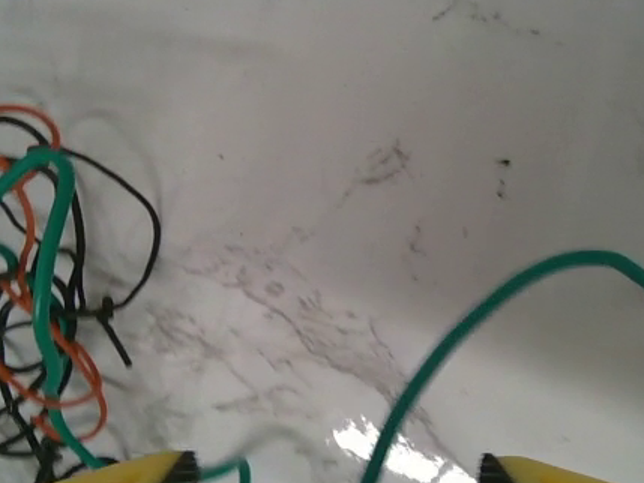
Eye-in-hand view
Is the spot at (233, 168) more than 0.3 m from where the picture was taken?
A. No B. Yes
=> A
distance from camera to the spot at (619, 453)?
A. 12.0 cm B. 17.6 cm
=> A
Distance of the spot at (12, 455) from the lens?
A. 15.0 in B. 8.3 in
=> B
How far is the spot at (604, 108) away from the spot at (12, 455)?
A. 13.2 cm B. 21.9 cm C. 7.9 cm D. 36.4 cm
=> B
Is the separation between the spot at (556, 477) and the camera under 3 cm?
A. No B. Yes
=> A
